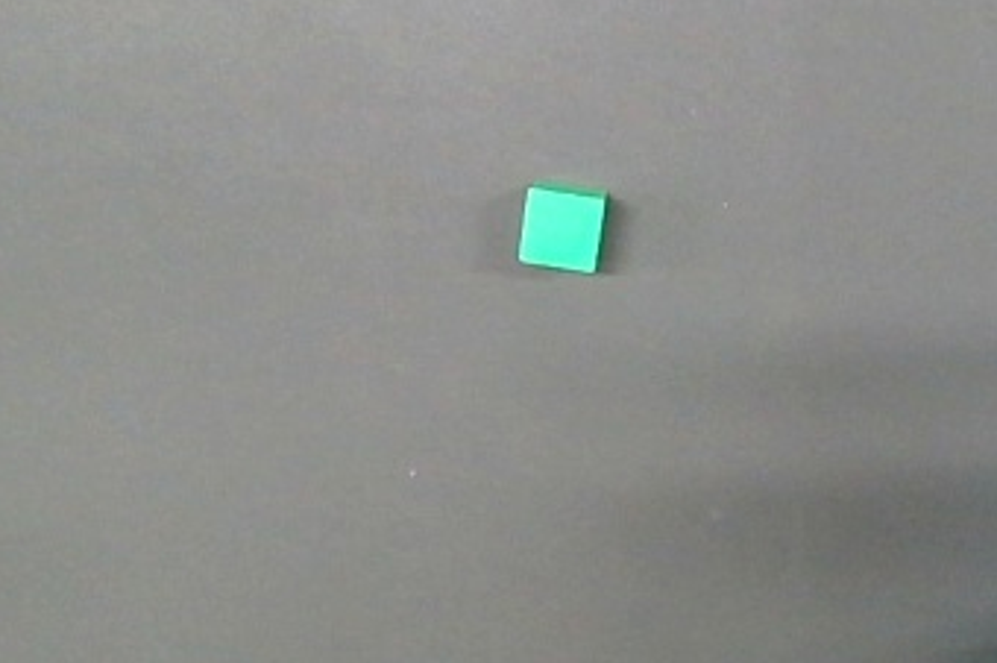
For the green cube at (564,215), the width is 3.8 centimetres.
